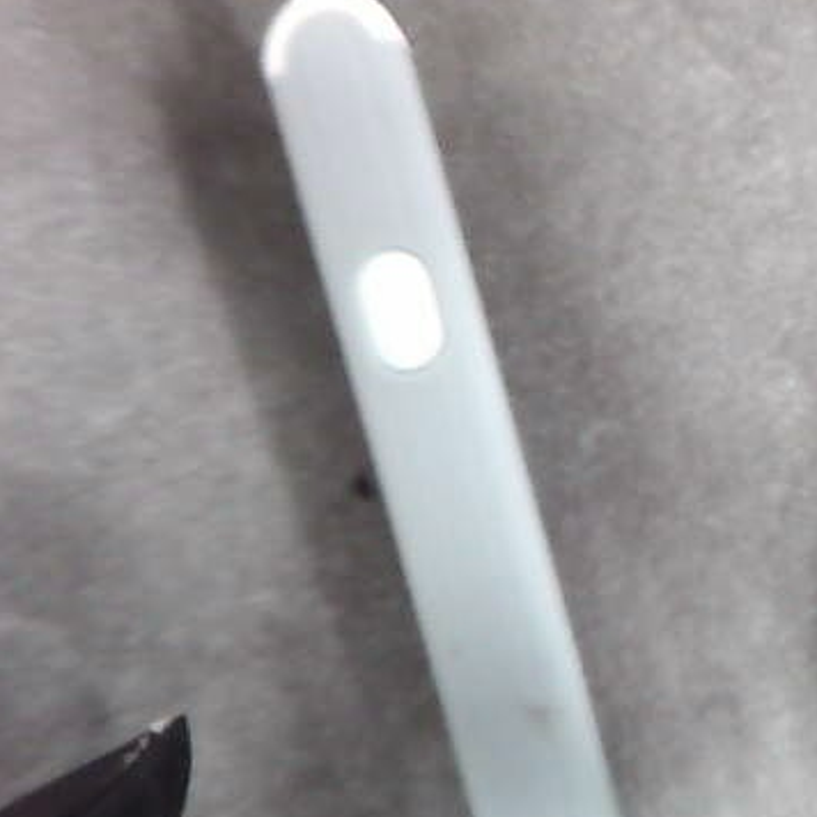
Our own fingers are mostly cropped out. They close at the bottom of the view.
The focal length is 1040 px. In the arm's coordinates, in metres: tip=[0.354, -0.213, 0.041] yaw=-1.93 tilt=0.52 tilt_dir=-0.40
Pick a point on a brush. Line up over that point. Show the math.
Brush: at (457, 565)
Spot straight below the gripper: (549, 776)
Gap right in the image ≈ -0.013 m
Gap up in the image ≈ 0.031 m
Image right, in the arm's axes = (cos(yaw), sin(yaw)) = (cos(-1.93), sin(-1.93)) = (-0.352, -0.936)
Image up, in the arm's axes = (-sin(yaw), cos(yaw)) = (0.936, -0.352)
Move = gap right × image right + gap up × image up = -0.013 × (-0.352, -0.936) + 0.031 × (0.936, -0.352) = (0.034, 0.001) m
Goal = tip + move = (0.354, -0.213) + (0.034, 0.001) = (0.388, -0.212) m
Distance to move = √(0.034² + 0.001²) = 0.034 m
Lined up before the move (within 0.02 m)? 0.034 ≥ 0.02, so no
